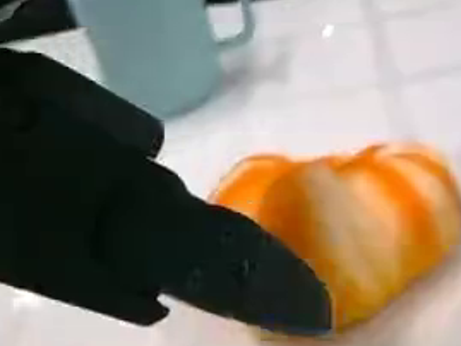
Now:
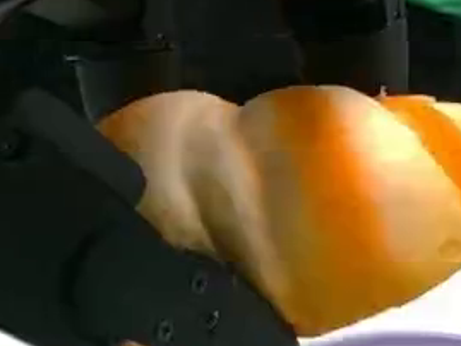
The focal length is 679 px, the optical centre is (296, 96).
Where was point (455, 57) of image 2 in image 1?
out of view
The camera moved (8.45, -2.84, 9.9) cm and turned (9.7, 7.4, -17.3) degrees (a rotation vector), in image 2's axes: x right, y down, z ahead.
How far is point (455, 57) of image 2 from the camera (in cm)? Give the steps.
Same point in image 1: out of view, so can't triangulate
Depth by eye ≈ 65.1 cm
